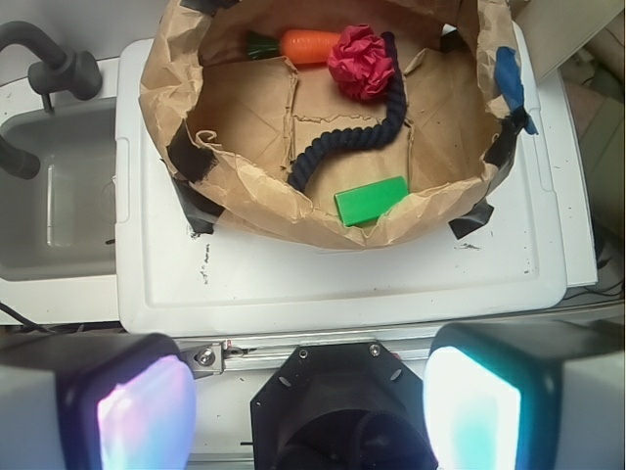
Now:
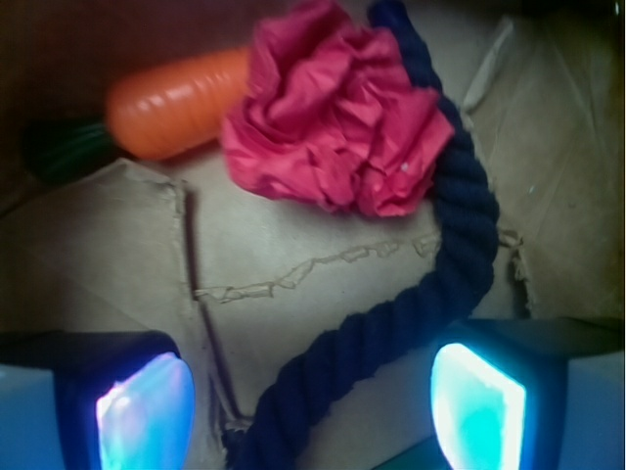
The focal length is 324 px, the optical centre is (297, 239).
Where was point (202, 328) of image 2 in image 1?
[290, 127]
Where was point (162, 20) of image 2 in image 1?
[311, 15]
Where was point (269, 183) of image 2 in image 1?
[341, 66]
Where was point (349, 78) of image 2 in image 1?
[368, 49]
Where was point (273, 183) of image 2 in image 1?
[342, 66]
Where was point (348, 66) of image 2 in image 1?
[369, 45]
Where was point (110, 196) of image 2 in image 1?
[266, 71]
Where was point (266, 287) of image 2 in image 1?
[319, 119]
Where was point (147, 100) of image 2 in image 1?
[300, 38]
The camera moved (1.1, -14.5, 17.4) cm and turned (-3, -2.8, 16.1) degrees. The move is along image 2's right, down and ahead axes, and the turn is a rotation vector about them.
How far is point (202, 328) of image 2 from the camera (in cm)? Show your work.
In image 1: (290, 127)
Lens distortion: small
Corrected for the turn = (290, 127) rotated by (3, 2.8, -16.1) degrees = (272, 112)
Shift in y = 112 - 328 = -216 px
Pixels from centre = 112 - 239 = -127 px
Depth = (focal length * move down - pixels from centre * move ahead) / shift = (324 * (-14.5) - (-127) * 17.4) / (-216) = (-4698 - (-2209.8)) / (-216) = -2488.2 / (-216) = 11.5 cm
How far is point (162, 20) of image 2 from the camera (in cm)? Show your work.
In image 1: (311, 15)
Lens distortion: too large to triangulate
Depth ≈ 10.0 cm
